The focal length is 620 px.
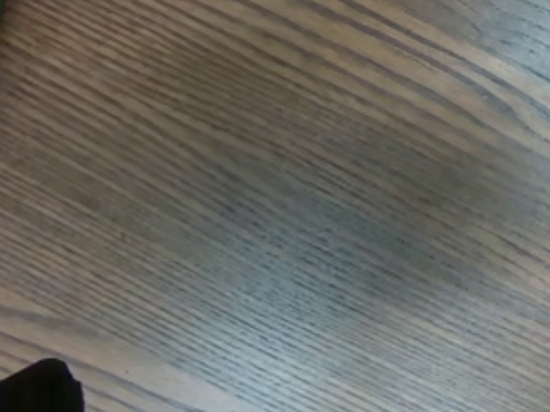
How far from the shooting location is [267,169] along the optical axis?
0.23 metres

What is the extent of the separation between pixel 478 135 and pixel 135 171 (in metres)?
0.12

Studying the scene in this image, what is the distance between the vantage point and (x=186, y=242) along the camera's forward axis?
0.24 meters

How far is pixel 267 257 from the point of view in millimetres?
236

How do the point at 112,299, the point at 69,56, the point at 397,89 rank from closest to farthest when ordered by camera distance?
the point at 397,89 < the point at 69,56 < the point at 112,299

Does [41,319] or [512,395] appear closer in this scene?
[512,395]

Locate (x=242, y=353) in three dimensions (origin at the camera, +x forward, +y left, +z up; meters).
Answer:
(0.250, 0.011, -0.056)

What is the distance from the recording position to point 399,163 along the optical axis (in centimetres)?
21.5

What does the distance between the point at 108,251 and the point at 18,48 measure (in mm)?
78

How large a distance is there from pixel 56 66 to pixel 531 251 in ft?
0.59

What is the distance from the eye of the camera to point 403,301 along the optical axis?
22.8cm

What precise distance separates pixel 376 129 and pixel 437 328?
0.08 meters

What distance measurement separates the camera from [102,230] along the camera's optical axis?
9.82 inches

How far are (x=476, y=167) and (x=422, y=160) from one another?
19 mm

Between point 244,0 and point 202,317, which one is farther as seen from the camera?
point 202,317

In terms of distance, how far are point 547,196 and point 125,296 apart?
0.16 m

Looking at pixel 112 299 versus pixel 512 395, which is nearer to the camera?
pixel 512 395

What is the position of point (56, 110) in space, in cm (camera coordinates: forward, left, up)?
(24.1, 7.5, 3.5)

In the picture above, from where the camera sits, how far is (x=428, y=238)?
0.719ft

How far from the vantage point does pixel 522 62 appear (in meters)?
0.20

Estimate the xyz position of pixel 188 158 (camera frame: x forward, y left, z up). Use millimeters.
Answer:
(233, 29, 17)

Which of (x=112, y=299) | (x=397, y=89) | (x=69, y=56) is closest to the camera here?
(x=397, y=89)

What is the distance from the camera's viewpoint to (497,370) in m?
0.23
